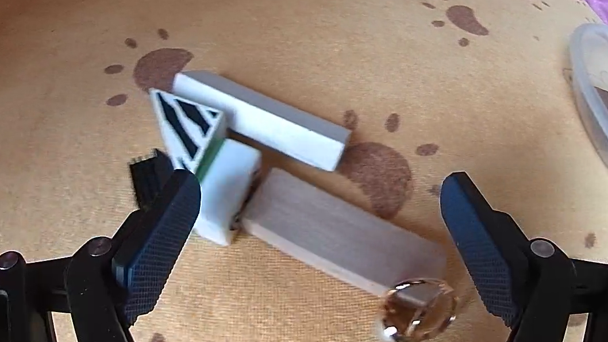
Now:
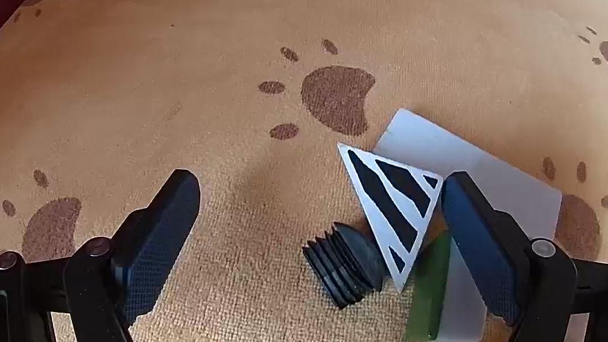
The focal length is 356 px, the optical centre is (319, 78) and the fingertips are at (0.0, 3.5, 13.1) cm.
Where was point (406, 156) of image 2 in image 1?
[196, 96]
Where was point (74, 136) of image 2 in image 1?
out of view
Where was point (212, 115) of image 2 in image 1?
[71, 93]
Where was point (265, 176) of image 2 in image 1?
[101, 131]
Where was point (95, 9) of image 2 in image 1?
[1, 23]
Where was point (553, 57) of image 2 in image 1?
[380, 23]
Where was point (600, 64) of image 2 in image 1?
[443, 26]
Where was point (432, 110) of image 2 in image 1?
[235, 74]
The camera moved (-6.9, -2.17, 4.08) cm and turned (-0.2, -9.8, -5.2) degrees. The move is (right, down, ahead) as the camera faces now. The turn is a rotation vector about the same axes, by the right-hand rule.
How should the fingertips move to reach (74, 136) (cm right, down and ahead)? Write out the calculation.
Match in image 1: out of view, so can't triangulate
Estimated depth: about 14.5 cm
Right of the camera: about -12.2 cm
Down from the camera: about 2.9 cm
Offset = (right, down, depth) - fingertips = (-12.2, 2.9, 14.5) - (0.0, 3.5, 13.1) = (-12.2, -0.6, 1.4) cm
Between the fingers? no
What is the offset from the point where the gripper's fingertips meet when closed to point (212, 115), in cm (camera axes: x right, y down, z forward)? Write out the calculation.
Match in image 1: (71, 93)
Lens distortion: too large to triangulate
Estimated depth: about 16.2 cm
Right of the camera: about -5.0 cm
Down from the camera: about 1.8 cm
Offset = (right, down, depth) - fingertips = (-5.0, 1.8, 16.2) - (0.0, 3.5, 13.1) = (-5.0, -1.7, 3.1) cm
Between the fingers? no
